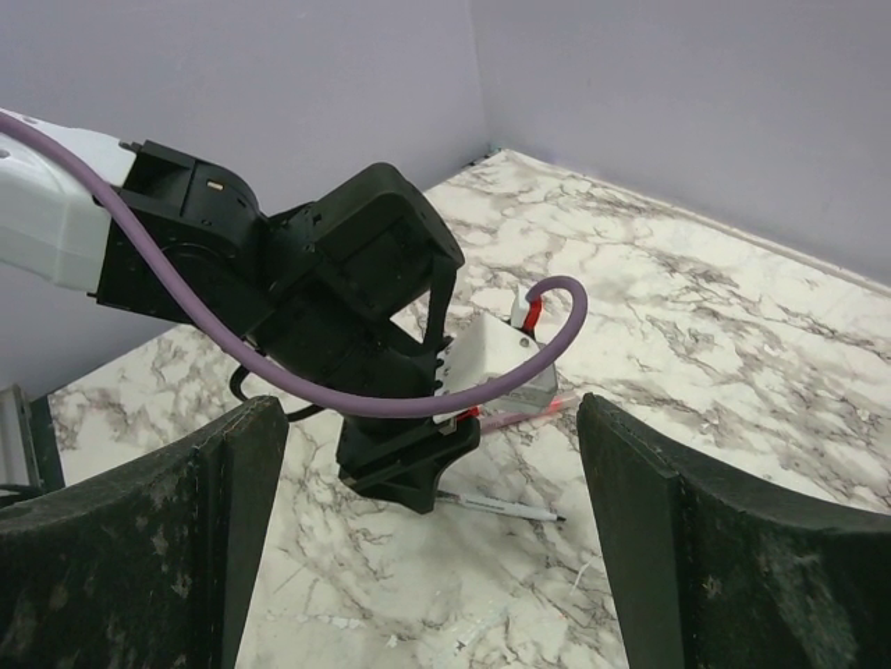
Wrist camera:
Query: For the white pen at (x=478, y=502), what's the left/right correction for the gripper? (Unit: cm) Format: JSON Positive means right.
Result: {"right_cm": 2.9}
Query: How far should the hand move laterally to line up with the pink pen at (x=490, y=424)? (Unit: cm) Format: JSON Count right as positive.
Result: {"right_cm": 4.2}
Query: Is the white pen at (x=478, y=502) beyond where the jaws end up after a 20 centimetres advance along their pointing direction? Format: JSON
Result: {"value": false}
